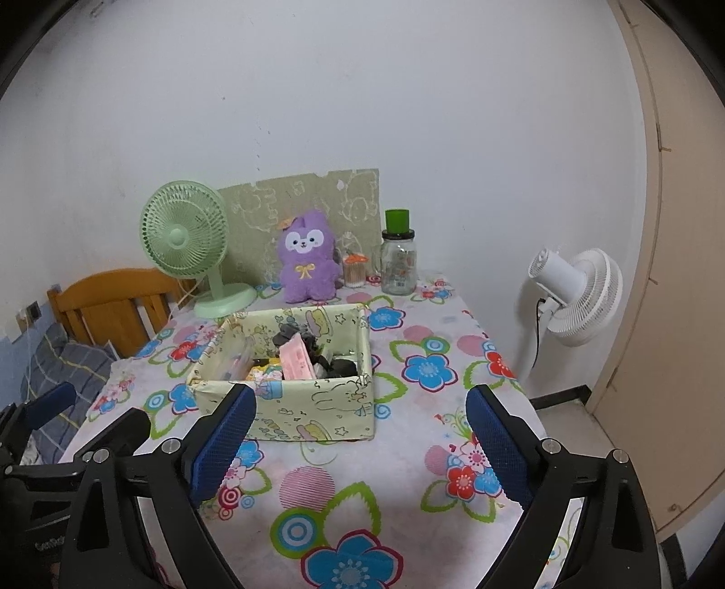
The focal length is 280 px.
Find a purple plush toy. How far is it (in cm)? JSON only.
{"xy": [308, 260], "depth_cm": 60.5}
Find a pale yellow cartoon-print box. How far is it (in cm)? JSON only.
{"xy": [317, 407], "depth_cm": 25.9}
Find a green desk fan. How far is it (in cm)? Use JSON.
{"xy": [186, 240], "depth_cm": 46.3}
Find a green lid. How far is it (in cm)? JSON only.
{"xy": [397, 221], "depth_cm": 55.8}
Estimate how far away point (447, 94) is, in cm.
52.8
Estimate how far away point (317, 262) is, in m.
0.609
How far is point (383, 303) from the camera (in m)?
0.590
